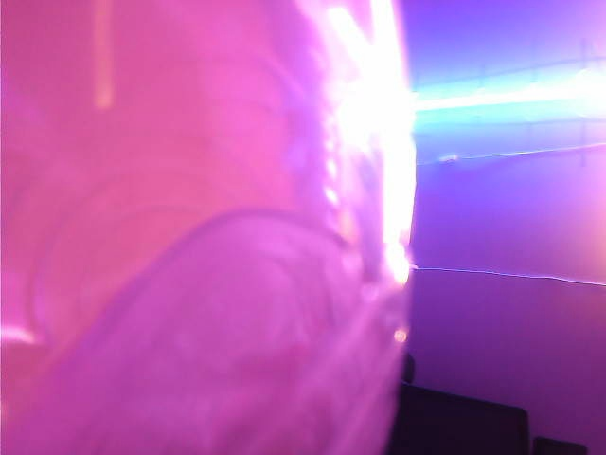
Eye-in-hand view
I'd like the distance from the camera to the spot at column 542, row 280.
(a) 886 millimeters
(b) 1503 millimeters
b
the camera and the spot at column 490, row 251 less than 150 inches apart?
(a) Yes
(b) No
a
